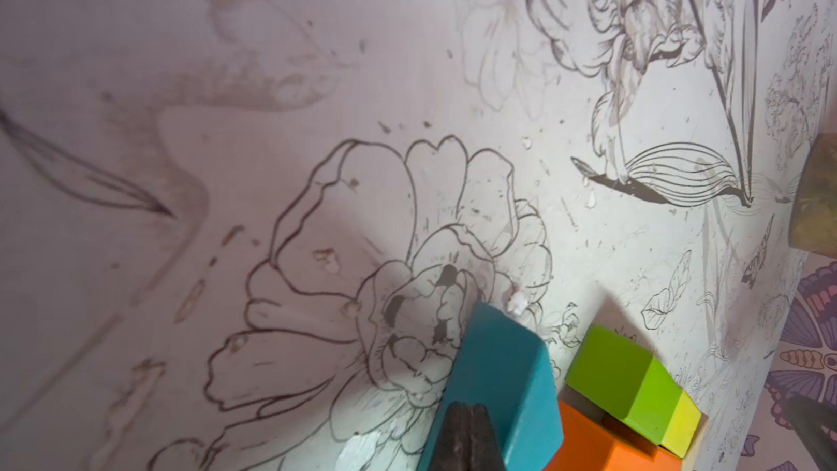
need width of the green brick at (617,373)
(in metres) About 0.030m
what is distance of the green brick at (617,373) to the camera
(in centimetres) About 15.1cm
